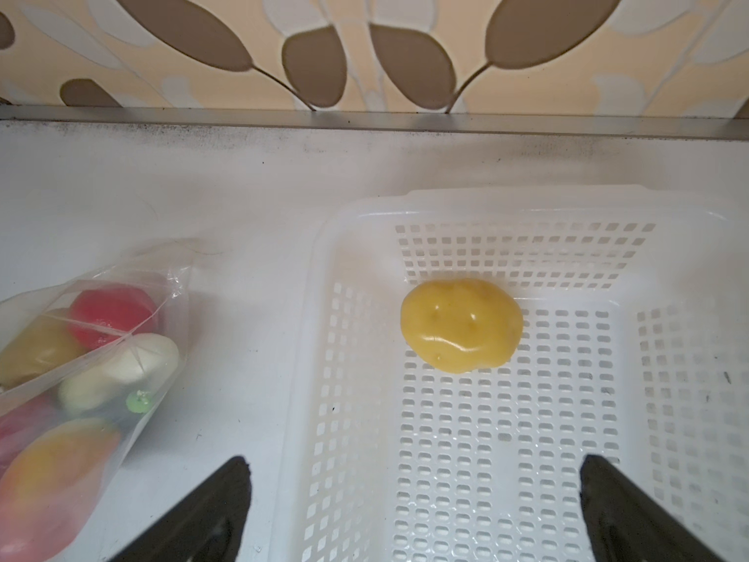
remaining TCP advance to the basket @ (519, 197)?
142 mm

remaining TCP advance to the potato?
140 mm

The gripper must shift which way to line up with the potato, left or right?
Right

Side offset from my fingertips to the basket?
Right: 67 mm

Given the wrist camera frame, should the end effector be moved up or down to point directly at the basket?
Up

